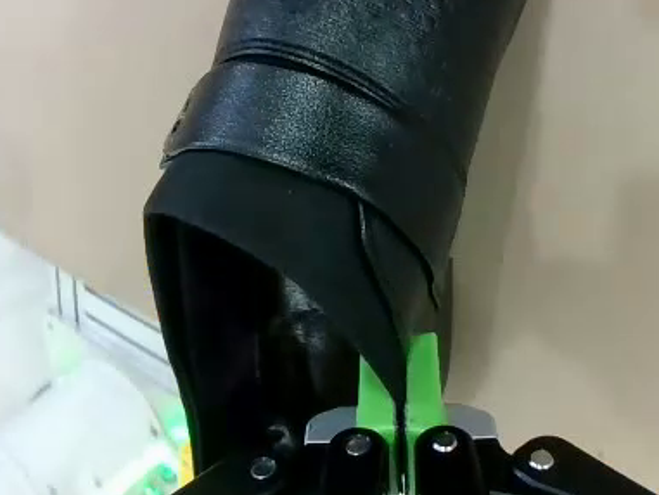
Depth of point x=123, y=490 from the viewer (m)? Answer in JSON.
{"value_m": 0.519}
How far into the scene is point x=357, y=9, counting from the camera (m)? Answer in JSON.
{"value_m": 0.118}
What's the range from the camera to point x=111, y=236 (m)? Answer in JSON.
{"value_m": 0.321}
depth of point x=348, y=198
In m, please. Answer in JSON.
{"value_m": 0.115}
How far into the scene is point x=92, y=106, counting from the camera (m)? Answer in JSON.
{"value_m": 0.300}
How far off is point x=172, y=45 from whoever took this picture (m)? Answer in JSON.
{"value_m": 0.260}
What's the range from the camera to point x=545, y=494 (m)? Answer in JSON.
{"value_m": 0.095}
